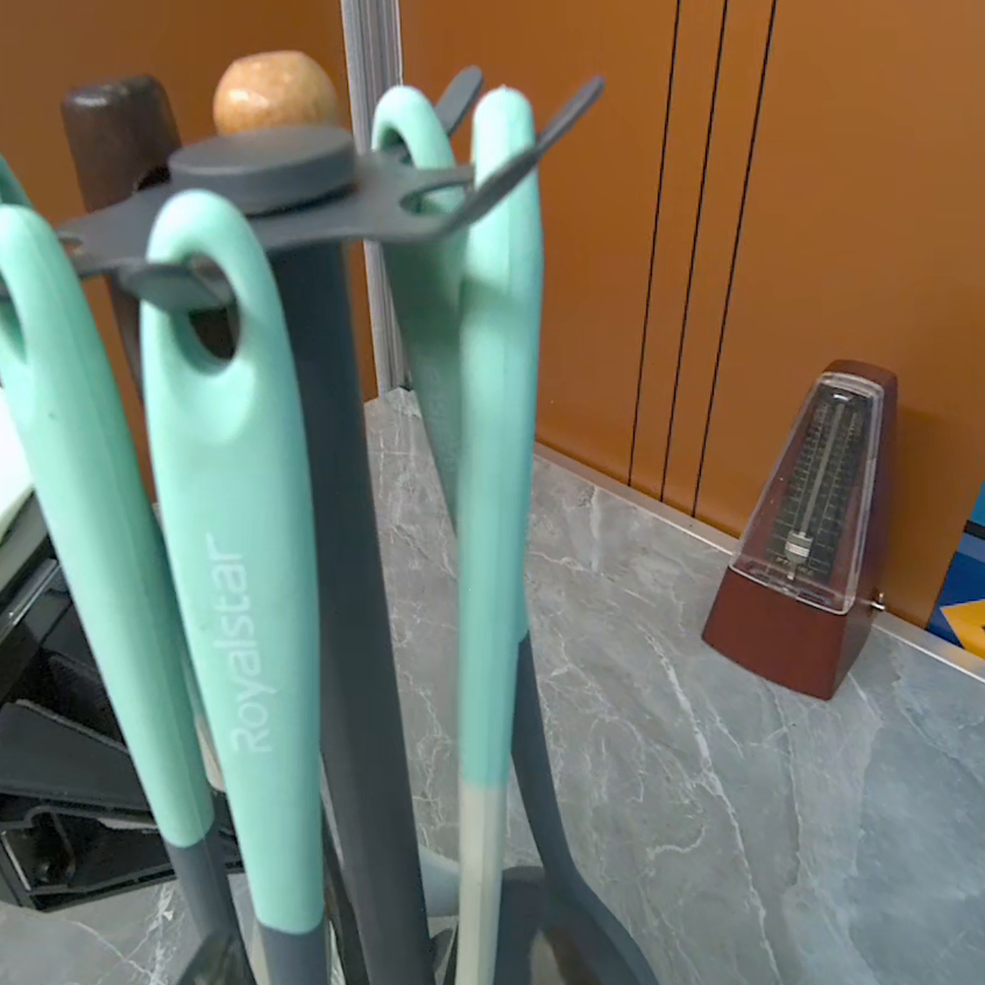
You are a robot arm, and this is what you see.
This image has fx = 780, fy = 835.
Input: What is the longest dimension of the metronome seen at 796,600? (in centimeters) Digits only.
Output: 20.2
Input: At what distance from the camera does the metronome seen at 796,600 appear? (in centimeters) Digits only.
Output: 52.1
